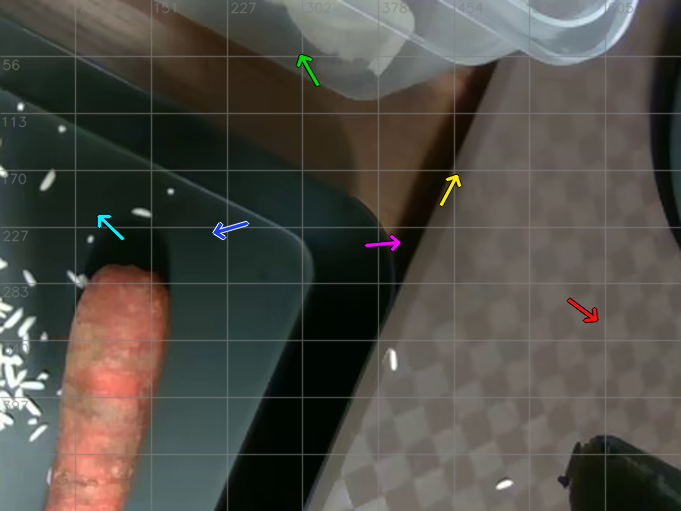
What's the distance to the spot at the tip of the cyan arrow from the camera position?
7 inches
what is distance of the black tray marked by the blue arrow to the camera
8 inches
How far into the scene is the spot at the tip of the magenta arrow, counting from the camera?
9 inches
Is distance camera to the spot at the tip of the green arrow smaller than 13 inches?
Yes
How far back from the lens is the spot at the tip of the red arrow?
11 inches
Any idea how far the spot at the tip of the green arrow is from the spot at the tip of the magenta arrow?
3 inches
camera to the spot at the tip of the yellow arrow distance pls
10 inches
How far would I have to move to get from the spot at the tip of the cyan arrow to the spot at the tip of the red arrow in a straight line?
8 inches
